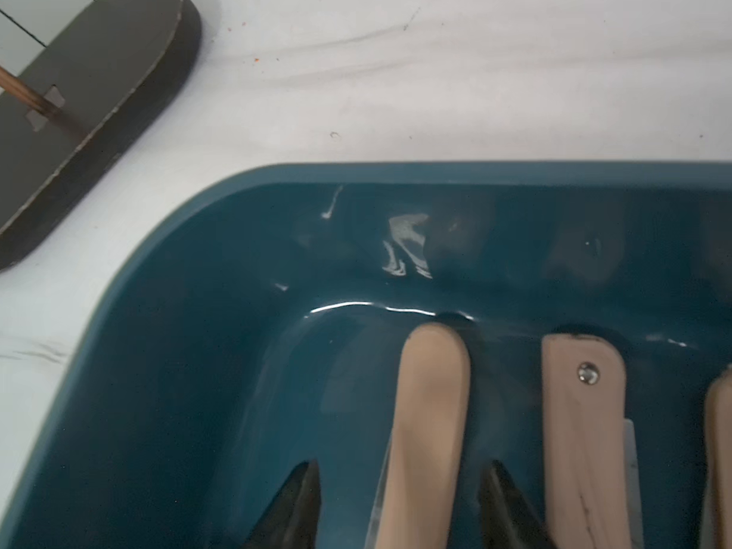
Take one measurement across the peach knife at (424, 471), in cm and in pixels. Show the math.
Actual size ≈ 2.0 cm
Edges: (387, 465), (457, 477)
Size in pixels = √((457 − 387)² + (477 − 465)²) = 71 px
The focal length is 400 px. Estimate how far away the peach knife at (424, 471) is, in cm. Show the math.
Depth = focal length × actual size / size in pixels = 400 × 2.0 / 71 = 11.3 cm
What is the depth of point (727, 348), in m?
0.107
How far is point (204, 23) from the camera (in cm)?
26.1
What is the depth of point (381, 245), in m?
0.120
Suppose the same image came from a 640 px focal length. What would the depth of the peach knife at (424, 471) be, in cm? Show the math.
Depth = focal length × actual size / size in pixels = 640 × 2.0 / 71 = 18.0 cm
